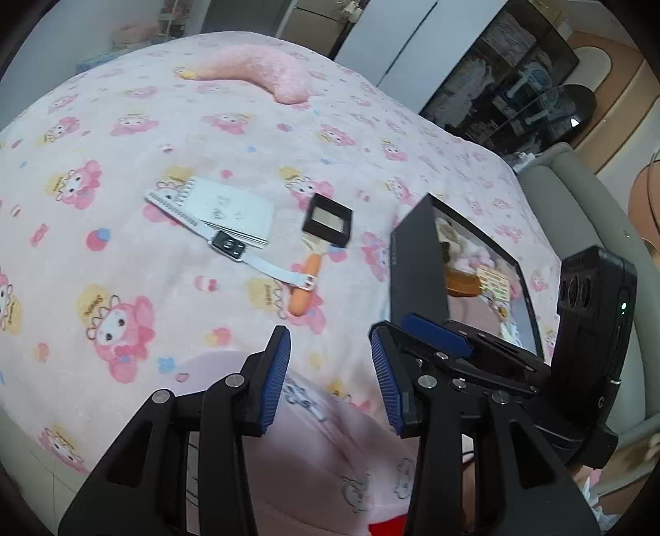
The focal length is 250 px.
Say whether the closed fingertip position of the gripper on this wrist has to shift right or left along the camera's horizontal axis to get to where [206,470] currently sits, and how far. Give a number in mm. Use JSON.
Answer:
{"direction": "left", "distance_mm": 29}

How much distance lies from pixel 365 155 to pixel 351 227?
23.5 centimetres

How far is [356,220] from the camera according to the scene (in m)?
0.401

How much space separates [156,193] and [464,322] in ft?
1.429

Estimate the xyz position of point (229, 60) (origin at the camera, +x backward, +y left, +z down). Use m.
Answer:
(-0.459, 0.257, -0.545)

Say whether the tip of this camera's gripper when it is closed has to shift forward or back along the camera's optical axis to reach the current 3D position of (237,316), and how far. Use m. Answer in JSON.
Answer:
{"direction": "forward", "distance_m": 0.114}

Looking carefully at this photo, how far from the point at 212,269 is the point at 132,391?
0.513 feet

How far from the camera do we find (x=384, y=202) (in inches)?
17.92

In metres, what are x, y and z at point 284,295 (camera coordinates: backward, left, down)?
(-0.286, 0.049, 0.030)

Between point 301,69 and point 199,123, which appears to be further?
point 301,69

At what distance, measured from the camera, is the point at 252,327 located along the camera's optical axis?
0.807 feet

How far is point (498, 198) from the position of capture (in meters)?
0.788

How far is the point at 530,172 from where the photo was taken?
3.474ft

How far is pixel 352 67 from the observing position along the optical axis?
4.777ft

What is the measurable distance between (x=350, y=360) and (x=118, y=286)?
27.0 cm

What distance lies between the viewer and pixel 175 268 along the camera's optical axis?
0.234 m

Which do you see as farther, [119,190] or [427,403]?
[119,190]

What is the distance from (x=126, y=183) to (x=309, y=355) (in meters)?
0.316

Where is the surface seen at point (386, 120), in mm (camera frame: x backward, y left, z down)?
(-738, -198, -501)

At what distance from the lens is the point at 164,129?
12.12 inches

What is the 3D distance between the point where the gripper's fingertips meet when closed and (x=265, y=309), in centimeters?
14.8

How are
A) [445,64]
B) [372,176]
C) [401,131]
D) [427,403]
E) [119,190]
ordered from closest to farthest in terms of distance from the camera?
[427,403] → [119,190] → [372,176] → [401,131] → [445,64]

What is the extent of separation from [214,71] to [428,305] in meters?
0.714

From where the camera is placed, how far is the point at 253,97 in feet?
1.581

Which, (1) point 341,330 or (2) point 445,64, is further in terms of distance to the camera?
(2) point 445,64

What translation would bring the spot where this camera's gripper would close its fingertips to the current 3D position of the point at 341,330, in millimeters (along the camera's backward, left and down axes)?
(-163, -16, 38)

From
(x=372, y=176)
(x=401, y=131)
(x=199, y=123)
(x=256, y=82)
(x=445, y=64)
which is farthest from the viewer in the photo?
(x=445, y=64)
